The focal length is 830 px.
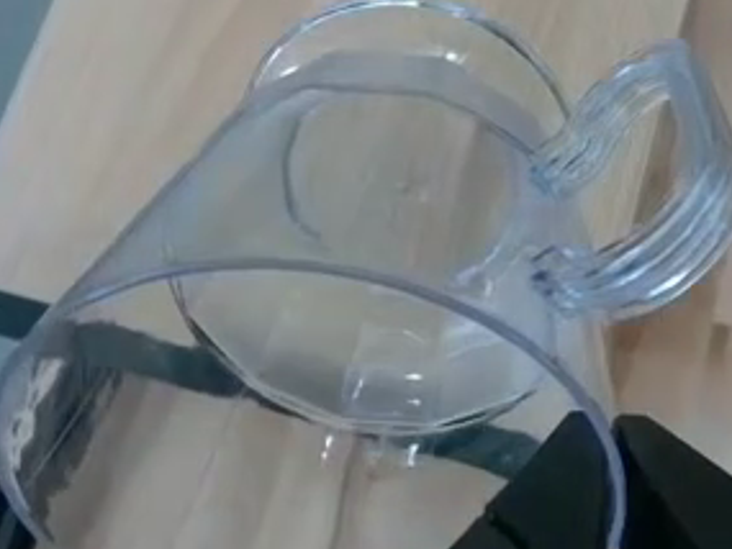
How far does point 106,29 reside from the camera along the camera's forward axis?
28.6cm

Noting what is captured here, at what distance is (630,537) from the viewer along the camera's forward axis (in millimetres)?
85

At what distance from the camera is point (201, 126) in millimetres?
272

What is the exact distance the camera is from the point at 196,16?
28.1cm

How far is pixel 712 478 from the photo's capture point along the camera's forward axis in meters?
0.078

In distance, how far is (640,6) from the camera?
25.2 cm

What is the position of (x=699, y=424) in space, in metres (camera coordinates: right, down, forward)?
(0.150, 0.068, 0.353)

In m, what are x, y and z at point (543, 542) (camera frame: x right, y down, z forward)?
(0.015, 0.023, 0.068)

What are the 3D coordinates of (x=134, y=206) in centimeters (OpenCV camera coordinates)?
(-6.7, -2.0, 26.9)

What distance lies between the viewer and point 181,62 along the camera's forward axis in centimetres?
27.8

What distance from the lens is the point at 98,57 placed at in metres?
0.284

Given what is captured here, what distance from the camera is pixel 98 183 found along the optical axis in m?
0.273
